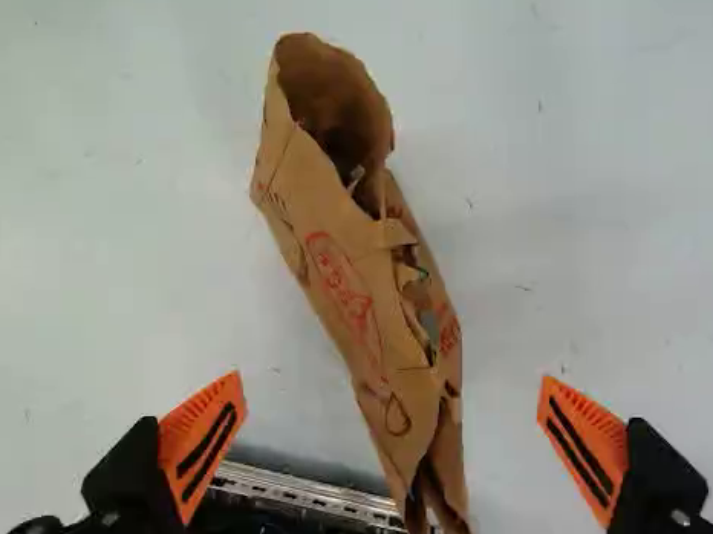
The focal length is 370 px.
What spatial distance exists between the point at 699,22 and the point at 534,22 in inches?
8.82

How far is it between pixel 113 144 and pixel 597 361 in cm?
81.8

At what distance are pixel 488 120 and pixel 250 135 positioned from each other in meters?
0.338

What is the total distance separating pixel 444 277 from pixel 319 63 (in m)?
0.377

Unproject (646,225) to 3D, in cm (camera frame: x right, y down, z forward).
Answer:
(43.6, -6.3, 51.4)

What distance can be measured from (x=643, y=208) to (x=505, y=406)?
0.376 meters

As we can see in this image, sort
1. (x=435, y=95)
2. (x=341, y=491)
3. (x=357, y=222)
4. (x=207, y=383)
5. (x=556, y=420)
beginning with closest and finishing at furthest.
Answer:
(x=556, y=420) < (x=357, y=222) < (x=435, y=95) < (x=341, y=491) < (x=207, y=383)

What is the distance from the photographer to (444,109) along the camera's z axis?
52.2 cm

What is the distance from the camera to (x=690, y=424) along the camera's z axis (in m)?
0.552

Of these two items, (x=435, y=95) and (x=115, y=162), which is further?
(x=115, y=162)

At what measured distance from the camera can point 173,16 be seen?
0.544m

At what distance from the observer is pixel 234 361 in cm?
62.0

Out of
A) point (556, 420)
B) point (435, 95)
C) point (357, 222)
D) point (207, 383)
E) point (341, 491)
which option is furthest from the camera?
point (207, 383)

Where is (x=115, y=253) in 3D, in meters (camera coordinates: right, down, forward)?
(-0.372, -0.018, 0.610)

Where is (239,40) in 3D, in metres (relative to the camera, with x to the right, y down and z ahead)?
(-0.154, -0.301, 0.539)

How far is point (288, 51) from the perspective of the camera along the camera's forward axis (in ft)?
0.820

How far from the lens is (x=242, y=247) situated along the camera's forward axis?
1.923 feet

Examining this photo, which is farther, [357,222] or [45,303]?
[45,303]

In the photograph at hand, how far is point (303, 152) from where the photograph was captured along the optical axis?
25.3cm

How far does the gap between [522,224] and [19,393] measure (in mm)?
905

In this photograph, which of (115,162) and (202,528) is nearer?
(202,528)

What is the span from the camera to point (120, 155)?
58.4cm

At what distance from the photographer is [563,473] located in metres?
0.592
